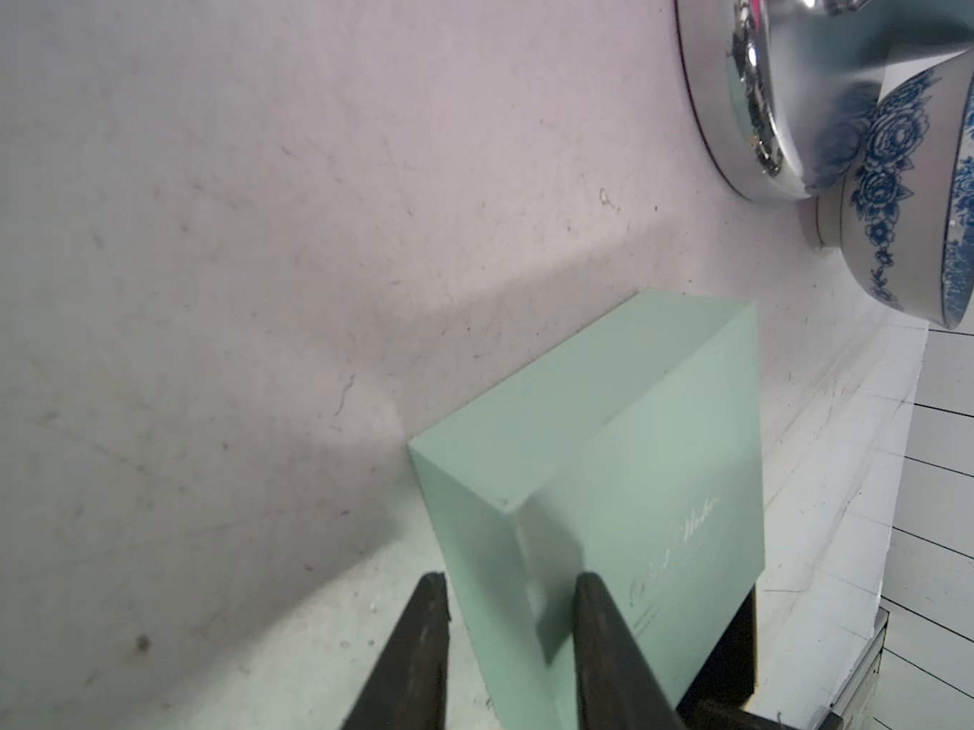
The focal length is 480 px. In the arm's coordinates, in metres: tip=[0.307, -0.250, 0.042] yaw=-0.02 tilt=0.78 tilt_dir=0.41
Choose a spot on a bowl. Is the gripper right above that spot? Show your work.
Bowl: at (905, 211)
Going straight down, the gripper lands at: (483, 589)
Offset right in the picture: about 0.209 m
Offset up in the picture: about 0.072 m
Picture right, in the arm's axes = (cos(yaw), sin(yaw)) = (cos(-0.02), sin(-0.02)) = (1.000, -0.020)
Picture up, in the arm's axes = (-sin(yaw), cos(yaw)) = (0.020, 1.000)
Move = offset right * picture right + offset up * picture up = 0.209 * (1.000, -0.020) + 0.072 * (0.020, 1.000) = (0.210, 0.068) m
Target = tip + move = (0.307, -0.250) + (0.210, 0.068) = (0.517, -0.182) m
Length of the move = sqrt(0.210^2 + 0.068^2) = 0.221 m
Lined up (within 0.02 m)? 0.221 >= 0.02, so no
